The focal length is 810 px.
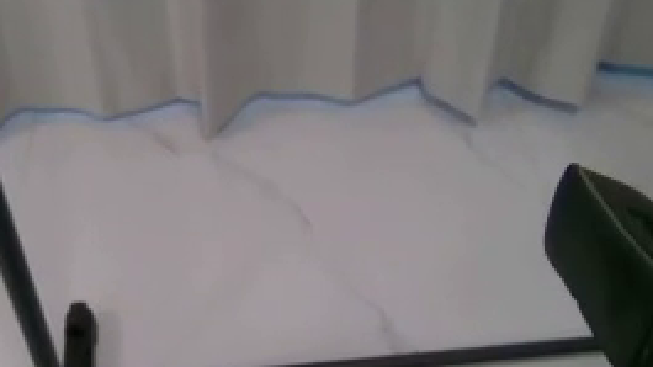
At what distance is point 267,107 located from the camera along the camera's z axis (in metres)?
1.40

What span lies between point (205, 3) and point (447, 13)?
1.261ft

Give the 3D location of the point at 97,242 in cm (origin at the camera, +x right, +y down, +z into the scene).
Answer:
(-33.4, 8.7, 112.8)

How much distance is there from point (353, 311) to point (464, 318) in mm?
139

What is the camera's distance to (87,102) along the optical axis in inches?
52.68

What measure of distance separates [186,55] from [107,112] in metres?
0.18

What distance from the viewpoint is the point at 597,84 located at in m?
1.47

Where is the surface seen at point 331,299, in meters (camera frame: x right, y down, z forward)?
(0.003, 0.155, 1.073)

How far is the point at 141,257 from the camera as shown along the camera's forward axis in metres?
1.11

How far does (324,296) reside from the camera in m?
1.08

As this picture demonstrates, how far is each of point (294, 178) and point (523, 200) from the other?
33.7cm

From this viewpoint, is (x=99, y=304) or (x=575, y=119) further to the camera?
(x=575, y=119)

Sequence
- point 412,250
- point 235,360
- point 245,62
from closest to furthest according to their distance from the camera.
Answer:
point 235,360, point 412,250, point 245,62

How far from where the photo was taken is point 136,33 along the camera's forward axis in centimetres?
127.7

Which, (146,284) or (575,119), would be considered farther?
(575,119)

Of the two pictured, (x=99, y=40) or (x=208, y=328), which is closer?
(x=208, y=328)

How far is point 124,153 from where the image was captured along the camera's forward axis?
1284 mm

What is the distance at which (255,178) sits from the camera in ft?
4.12

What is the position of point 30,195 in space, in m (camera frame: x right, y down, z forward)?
(-0.464, 0.019, 1.198)

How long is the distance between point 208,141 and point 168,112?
0.11m

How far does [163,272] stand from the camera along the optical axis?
1093 millimetres

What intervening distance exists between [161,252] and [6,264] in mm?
533

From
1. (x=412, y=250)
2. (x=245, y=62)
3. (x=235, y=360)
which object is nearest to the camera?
(x=235, y=360)
